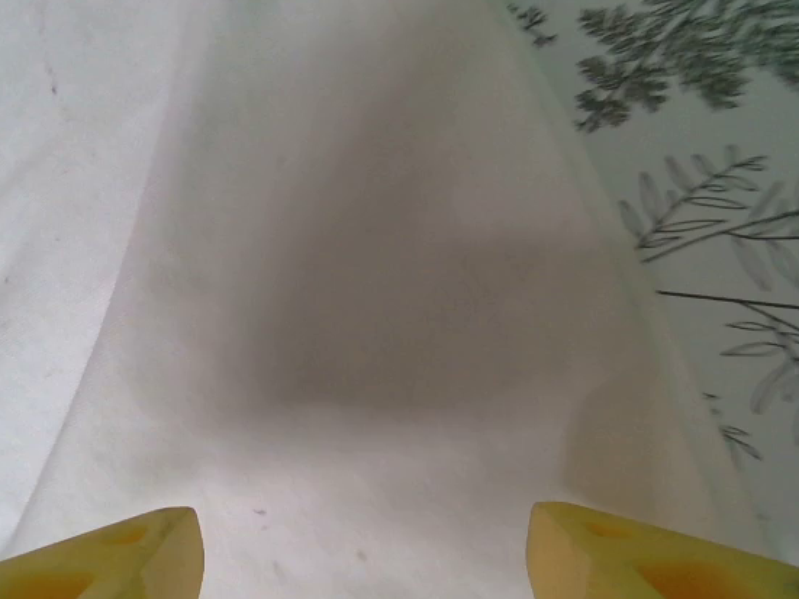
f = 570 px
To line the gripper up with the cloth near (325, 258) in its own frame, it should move 0.8 centimeters to the left and 3.3 centimeters up.
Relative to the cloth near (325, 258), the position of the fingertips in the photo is lower.
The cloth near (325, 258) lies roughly 5.4 centimeters from the fingertips.
